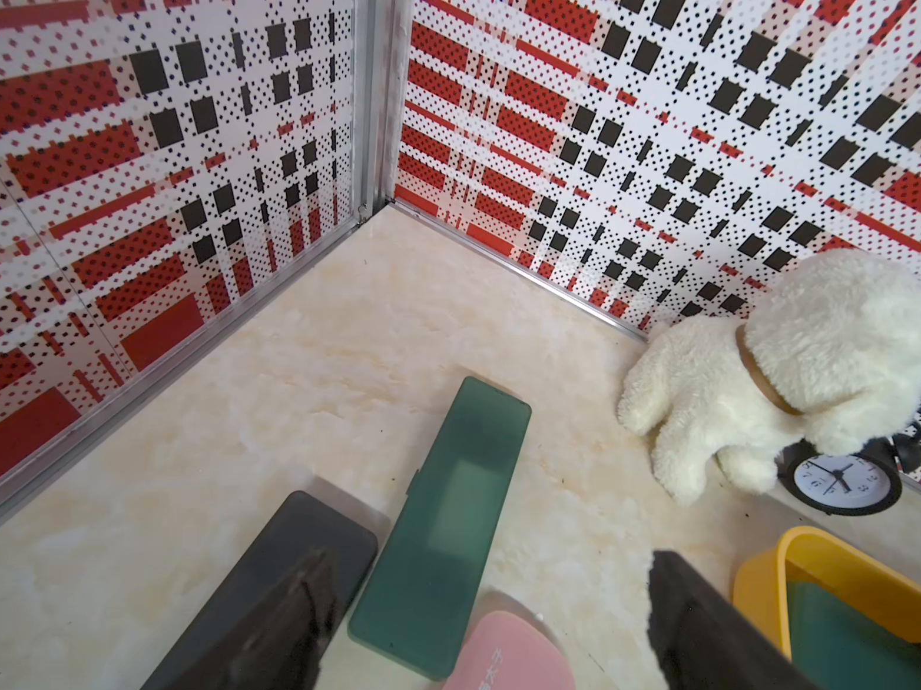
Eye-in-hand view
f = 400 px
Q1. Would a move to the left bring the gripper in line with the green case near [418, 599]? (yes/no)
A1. Yes

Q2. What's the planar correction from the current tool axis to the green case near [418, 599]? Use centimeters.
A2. 4.5 to the left and 16.0 down

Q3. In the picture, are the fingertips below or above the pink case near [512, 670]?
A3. Above

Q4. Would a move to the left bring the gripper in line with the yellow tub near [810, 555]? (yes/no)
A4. No

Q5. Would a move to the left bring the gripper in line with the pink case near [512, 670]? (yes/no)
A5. No

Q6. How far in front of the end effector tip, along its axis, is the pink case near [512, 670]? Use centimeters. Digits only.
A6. 7.6

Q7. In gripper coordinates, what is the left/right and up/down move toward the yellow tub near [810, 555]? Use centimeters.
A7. 26.1 to the right and 19.8 down

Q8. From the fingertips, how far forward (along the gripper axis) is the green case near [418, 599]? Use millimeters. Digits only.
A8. 96

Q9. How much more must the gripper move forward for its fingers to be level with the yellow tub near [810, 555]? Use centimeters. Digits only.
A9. 15.4

